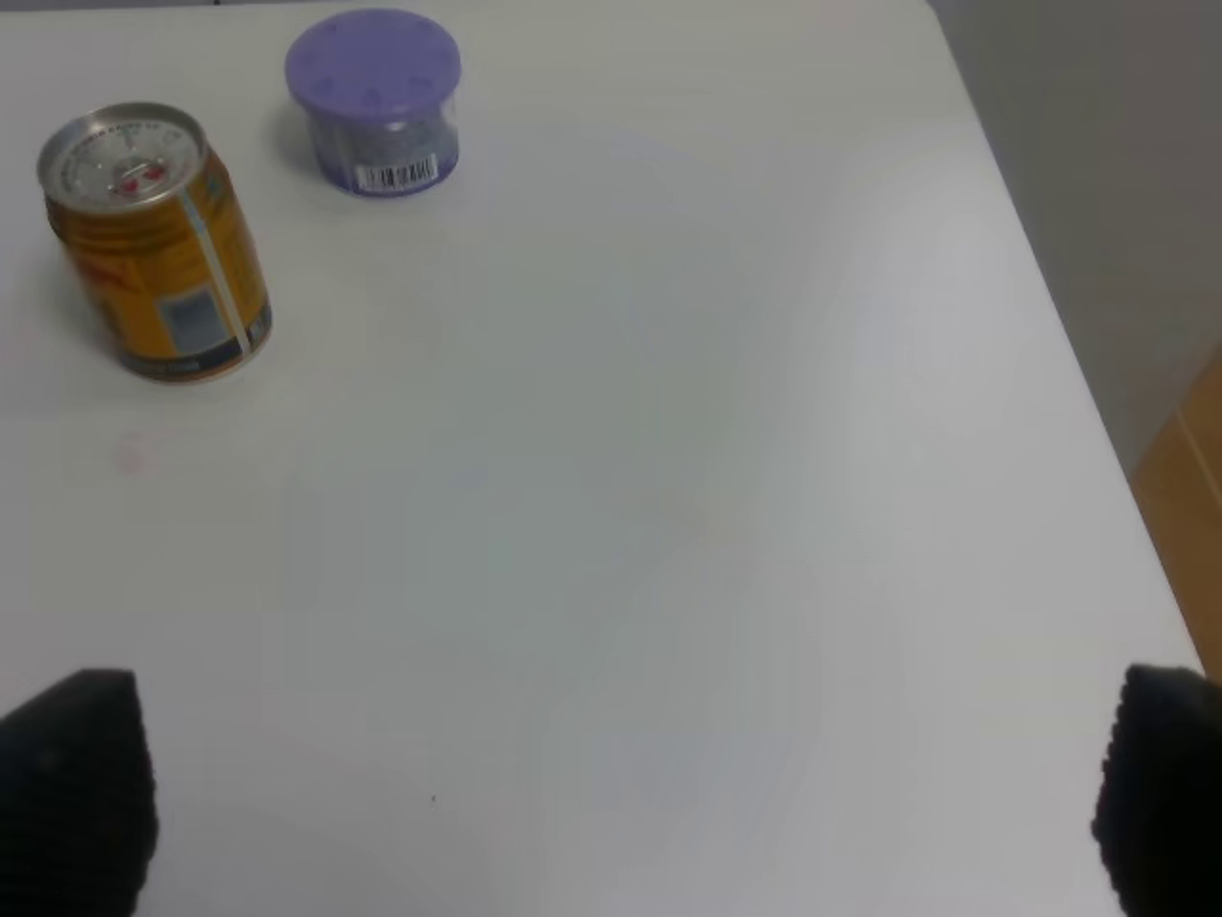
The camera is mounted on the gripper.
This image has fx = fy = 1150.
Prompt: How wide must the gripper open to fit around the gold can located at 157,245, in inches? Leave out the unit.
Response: 2.6

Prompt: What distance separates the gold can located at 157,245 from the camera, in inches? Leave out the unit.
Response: 16.3

